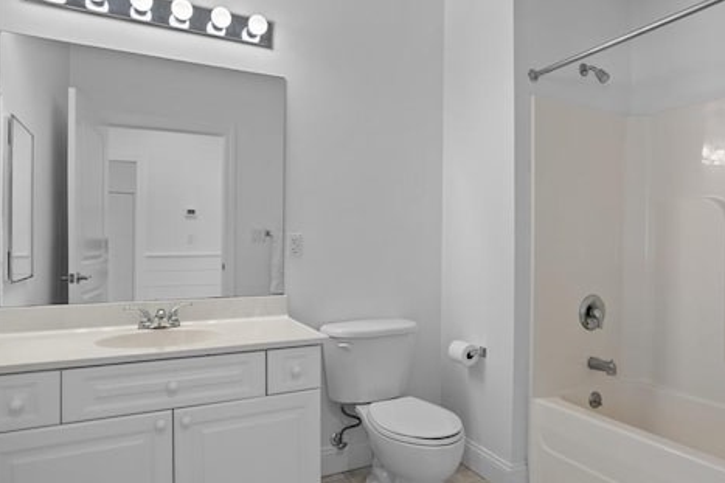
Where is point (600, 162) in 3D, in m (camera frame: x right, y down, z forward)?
(1.19, -0.40, 2.47)

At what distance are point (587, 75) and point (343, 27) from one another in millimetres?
1232

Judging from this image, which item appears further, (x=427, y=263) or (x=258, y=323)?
(x=427, y=263)

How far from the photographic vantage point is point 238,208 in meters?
2.28

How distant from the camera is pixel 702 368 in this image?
225cm

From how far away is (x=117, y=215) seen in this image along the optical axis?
210 centimetres

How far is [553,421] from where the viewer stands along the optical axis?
2118 millimetres

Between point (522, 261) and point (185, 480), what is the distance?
62.8 inches

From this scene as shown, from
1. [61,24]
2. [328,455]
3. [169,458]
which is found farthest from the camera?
[328,455]

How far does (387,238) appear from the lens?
2.60 meters

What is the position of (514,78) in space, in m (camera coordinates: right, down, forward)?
(0.69, -0.74, 2.28)

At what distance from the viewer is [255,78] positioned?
2.31 metres

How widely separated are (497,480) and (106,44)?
2.51 meters

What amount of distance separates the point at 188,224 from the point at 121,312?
0.44 m

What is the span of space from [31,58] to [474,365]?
7.40 feet

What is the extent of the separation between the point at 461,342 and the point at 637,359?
3.11 ft

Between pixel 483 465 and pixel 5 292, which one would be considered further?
pixel 483 465

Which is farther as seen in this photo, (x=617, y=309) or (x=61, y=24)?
(x=617, y=309)

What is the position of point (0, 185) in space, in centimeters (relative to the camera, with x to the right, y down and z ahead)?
(-128, -20, 188)

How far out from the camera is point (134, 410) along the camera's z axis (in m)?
1.62

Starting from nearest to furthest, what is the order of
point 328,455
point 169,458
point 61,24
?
1. point 169,458
2. point 61,24
3. point 328,455

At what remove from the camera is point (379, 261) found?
2.58 metres

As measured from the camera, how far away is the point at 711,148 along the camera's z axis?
2277 millimetres
